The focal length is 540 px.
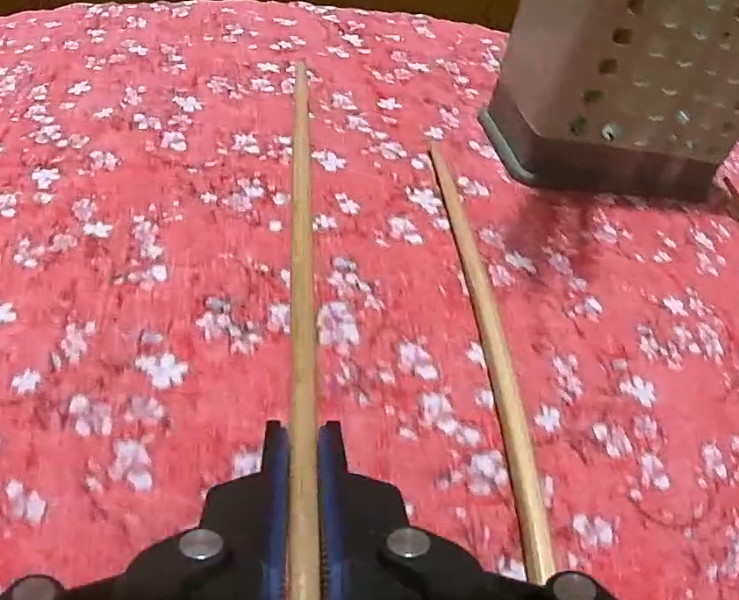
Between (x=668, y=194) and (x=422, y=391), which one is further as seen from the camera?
(x=668, y=194)

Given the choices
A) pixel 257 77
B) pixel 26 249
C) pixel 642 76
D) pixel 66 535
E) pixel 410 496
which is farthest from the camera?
pixel 257 77

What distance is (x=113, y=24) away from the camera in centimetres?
25.6

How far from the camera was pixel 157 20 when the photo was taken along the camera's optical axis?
0.860 feet

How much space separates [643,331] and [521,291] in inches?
1.97

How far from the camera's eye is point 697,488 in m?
0.14

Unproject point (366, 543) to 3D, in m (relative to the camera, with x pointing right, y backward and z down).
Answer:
(0.000, -0.074, 0.036)

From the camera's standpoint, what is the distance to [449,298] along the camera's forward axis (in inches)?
6.66

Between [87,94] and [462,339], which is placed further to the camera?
[87,94]

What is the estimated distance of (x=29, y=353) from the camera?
0.13 metres

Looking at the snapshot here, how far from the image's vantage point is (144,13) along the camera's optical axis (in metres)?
0.27

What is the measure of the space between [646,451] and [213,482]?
0.13 m

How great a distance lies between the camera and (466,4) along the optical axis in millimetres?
1255

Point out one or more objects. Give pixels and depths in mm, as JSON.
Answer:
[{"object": "perforated utensil holder", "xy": [655, 70], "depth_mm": 178}, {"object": "pale wooden chopstick", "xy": [300, 281], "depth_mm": 158}]

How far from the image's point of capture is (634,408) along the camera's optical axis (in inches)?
6.11

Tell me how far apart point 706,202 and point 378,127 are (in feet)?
0.60

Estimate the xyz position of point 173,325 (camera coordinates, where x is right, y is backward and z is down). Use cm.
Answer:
(-5.5, -14.4, 0.7)

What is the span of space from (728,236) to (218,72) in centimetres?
26.9
